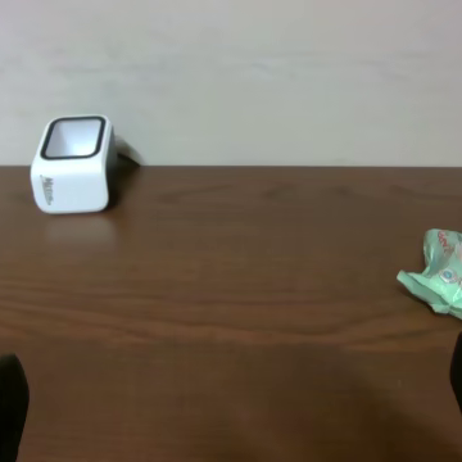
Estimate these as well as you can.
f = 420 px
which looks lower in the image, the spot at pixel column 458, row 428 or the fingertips the spot at pixel column 458, row 428
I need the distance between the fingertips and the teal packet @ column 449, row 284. about 29.8 cm
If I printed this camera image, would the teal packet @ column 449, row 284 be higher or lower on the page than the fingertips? higher
